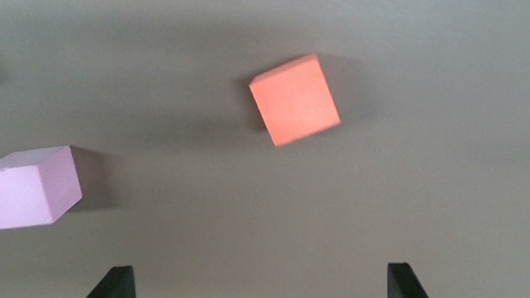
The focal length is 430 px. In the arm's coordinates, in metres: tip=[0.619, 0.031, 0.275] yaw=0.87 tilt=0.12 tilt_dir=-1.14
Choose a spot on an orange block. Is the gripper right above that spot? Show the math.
Orange block: at (292, 94)
Where the gripper would land: (289, 125)
Error right in the image ≈ 0.003 m
Error up in the image ≈ 0.027 m
Image right, in the arm's axes = (cos(yaw), sin(yaw)) = (cos(0.87), sin(0.87)) = (0.645, 0.764)
Image up, in the arm's axes = (-sin(yaw), cos(yaw)) = (-0.764, 0.645)
Move = error right × image right + error up × image up = 0.003 × (0.645, 0.764) + 0.027 × (-0.764, 0.645) = (-0.019, 0.020) m
Target = tip + move = (0.619, 0.031) + (-0.019, 0.020) = (0.600, 0.051) m
Distance to move = √((-0.019)² + 0.020²) = 0.028 m
Lined up (within 0.02 m)? 0.028 ≥ 0.02, so no
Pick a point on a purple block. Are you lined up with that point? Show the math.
Purple block: at (28, 188)
Where the gripper would land: (289, 125)
Error right in the image ≈ -0.243 m
Error up in the image ≈ -0.060 m
Image right, in the arm's axes = (cos(yaw), sin(yaw)) = (cos(0.87), sin(0.87)) = (0.645, 0.764)
Image up, in the arm's axes = (-sin(yaw), cos(yaw)) = (-0.764, 0.645)
Move = error right × image right + error up × image up = -0.243 × (0.645, 0.764) + (-0.060) × (-0.764, 0.645) = (-0.111, -0.224) m
Target = tip + move = (0.619, 0.031) + (-0.111, -0.224) = (0.508, -0.193) m
Distance to move = √((-0.111)² + (-0.224)²) = 0.250 m
Lined up (within 0.02 m)? 0.250 ≥ 0.02, so no
